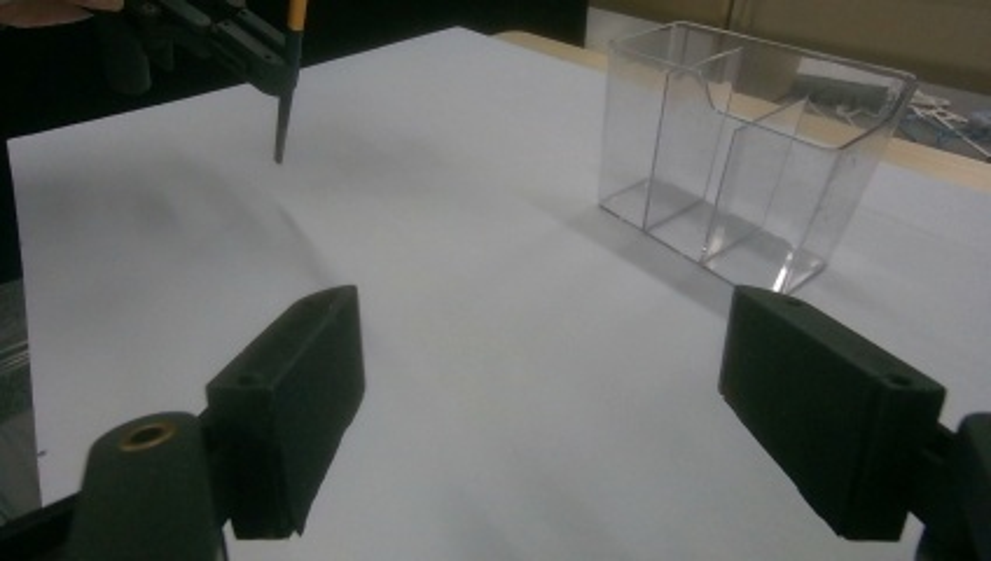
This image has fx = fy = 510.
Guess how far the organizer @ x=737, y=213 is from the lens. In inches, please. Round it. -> About 10 inches.
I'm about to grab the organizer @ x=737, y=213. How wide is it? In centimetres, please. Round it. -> Best guess: 13 centimetres.
